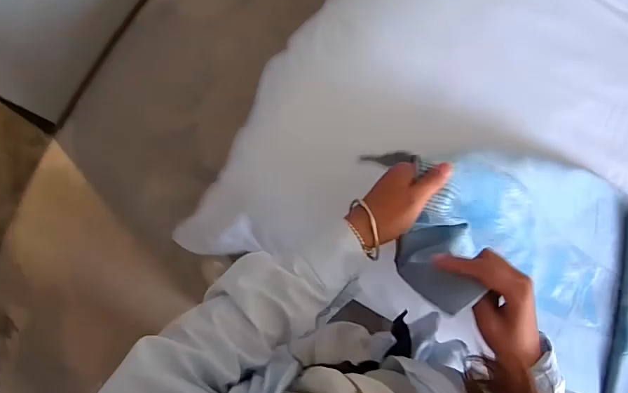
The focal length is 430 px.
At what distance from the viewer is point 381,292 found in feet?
2.932

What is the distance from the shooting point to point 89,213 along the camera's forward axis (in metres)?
1.344

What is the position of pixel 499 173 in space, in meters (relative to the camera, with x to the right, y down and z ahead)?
(0.221, -0.031, 0.482)

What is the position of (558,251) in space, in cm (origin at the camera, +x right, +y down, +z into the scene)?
(42.7, 8.5, 65.7)

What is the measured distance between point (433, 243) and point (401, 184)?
81 mm

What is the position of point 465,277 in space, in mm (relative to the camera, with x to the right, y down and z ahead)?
(139, 72, 373)

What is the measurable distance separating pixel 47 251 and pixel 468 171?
4.790 ft

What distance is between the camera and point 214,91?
4.790 ft

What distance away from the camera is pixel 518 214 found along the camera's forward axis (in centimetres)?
52.9

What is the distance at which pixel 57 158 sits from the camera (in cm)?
138.1

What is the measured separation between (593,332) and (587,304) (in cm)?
6.5

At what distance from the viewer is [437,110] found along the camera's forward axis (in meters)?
0.841

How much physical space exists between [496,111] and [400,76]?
0.706 feet

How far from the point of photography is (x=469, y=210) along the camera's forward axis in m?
0.444

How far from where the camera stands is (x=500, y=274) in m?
0.352

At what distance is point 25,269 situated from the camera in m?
1.328
